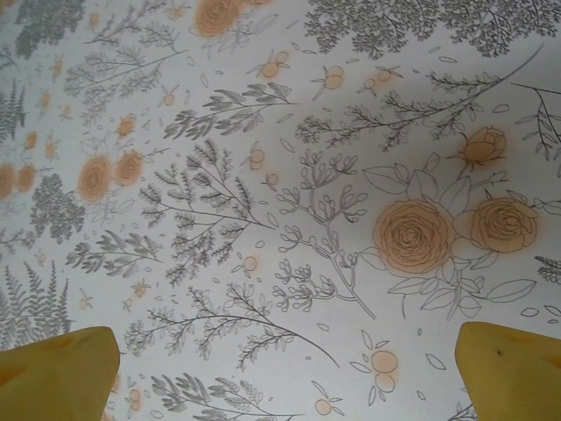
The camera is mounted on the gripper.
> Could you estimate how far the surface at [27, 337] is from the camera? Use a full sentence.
From the viewpoint of this photo, the surface at [27, 337] is 30.0 centimeters away.
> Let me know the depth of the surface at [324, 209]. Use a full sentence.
The range from the camera to the surface at [324, 209] is 19.9 centimeters.
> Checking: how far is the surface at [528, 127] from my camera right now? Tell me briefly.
The scene depth at the surface at [528, 127] is 16.1 centimeters.
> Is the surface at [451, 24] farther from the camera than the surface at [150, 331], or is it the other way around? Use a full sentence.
Of the surface at [451, 24] and the surface at [150, 331], the more distant from the viewpoint is the surface at [150, 331].
